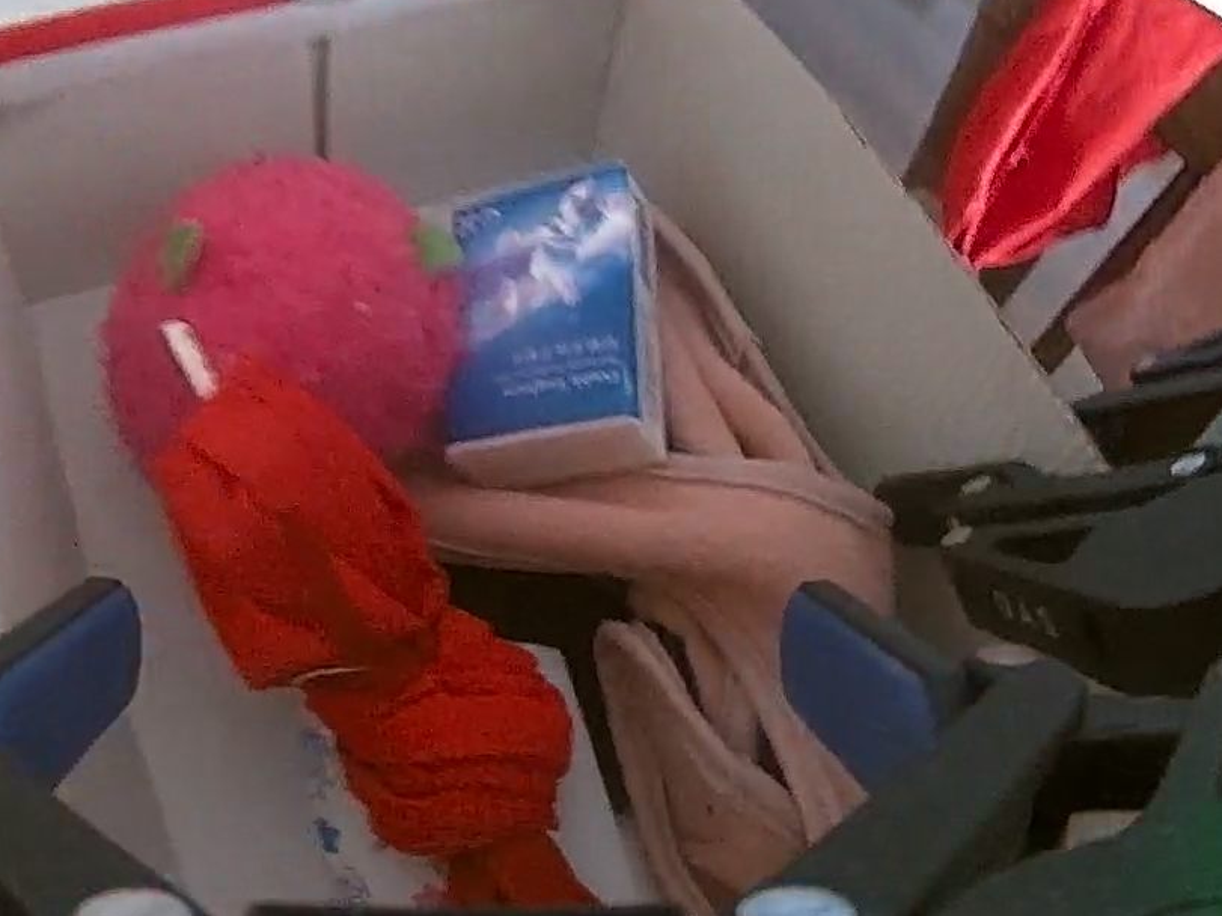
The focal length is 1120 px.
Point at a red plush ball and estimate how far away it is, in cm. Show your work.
Location: (296, 262)
Endpoints: (108, 313), (457, 304)
Span in the image = sqrt((457 - 108)^2 + (313 - 304)^2) = 349 px
Actual span ≈ 8.4 cm
Distance from the camera = focal length * actual span / span in the image = 1120 * 8.4 / 349 = 27.0 cm
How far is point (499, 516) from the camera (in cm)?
26.0
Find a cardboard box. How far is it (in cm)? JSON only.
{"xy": [496, 58], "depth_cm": 32.9}
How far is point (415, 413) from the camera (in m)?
0.258
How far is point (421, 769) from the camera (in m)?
0.211
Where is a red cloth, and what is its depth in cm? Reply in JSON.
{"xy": [1115, 44], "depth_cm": 48.8}
